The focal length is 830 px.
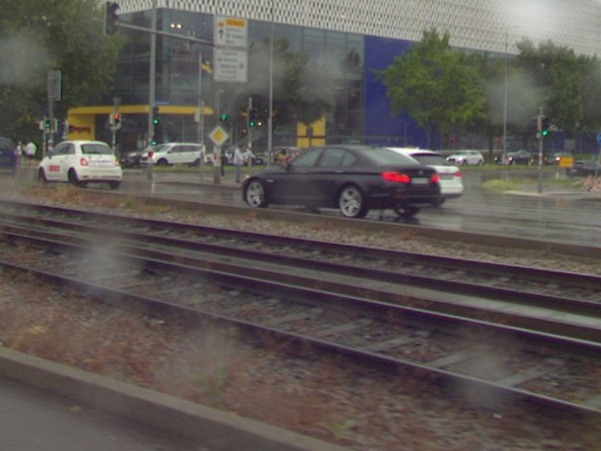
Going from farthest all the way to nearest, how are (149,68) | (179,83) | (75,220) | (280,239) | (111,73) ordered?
(111,73) → (149,68) → (179,83) → (75,220) → (280,239)

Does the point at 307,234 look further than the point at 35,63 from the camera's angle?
No

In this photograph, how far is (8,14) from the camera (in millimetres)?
67922

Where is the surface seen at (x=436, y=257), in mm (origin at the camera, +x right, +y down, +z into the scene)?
(2013, 445, 12539)

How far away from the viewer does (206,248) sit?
41.8 feet

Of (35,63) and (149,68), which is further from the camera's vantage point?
(35,63)

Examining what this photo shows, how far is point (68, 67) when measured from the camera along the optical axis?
232 feet

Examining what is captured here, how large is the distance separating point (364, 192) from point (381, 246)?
2909 mm

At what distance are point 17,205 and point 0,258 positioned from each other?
10.2 meters

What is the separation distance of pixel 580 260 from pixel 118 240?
294 inches

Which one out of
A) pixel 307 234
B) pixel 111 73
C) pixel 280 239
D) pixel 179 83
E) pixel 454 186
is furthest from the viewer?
pixel 111 73

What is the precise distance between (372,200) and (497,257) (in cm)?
412

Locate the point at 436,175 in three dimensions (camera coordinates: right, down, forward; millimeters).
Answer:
(2537, -907, 15591)

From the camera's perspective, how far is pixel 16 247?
1354cm

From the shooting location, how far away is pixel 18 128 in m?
68.1

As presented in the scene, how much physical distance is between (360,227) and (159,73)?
59.5 ft

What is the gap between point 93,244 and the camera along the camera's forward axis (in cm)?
1326

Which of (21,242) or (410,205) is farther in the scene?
(410,205)

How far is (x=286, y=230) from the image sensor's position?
15.5m

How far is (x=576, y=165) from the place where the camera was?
5533 cm

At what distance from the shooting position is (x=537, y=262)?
38.5 ft

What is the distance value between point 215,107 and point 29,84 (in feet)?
57.9

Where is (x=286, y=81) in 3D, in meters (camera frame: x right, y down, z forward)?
(-1.26, -12.21, 71.97)
